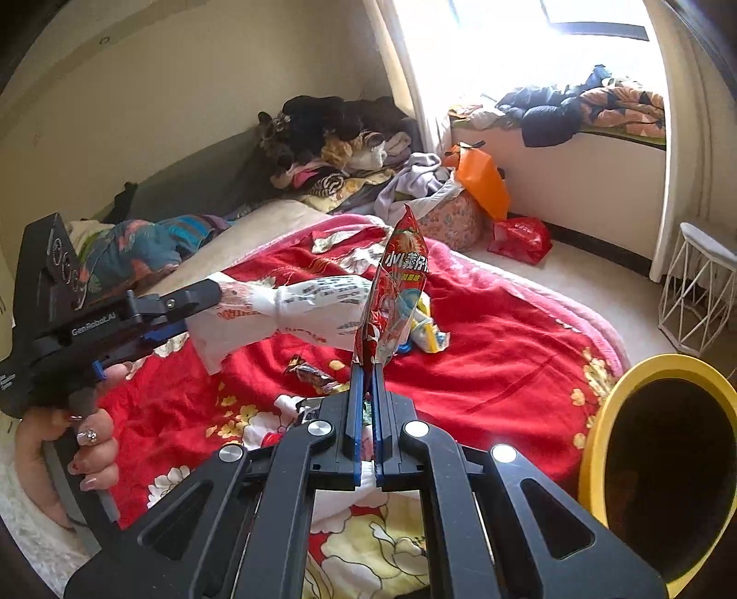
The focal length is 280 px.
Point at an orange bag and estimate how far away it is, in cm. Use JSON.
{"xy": [477, 173], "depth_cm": 130.2}
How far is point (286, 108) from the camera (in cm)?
152.3
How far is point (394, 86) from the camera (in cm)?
153.4
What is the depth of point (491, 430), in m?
0.22
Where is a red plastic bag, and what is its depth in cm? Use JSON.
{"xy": [523, 237], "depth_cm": 128.3}
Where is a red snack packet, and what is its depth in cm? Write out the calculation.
Pixel: (400, 277)
Endpoints: (372, 283), (417, 301)
Size in pixels = sqrt((417 - 372)**2 + (301 - 283)**2) = 48 px
Physical size ~ 2.3 cm
Depth = focal length * physical size / size in pixels = 280 * 2.3 / 48 = 13.4 cm
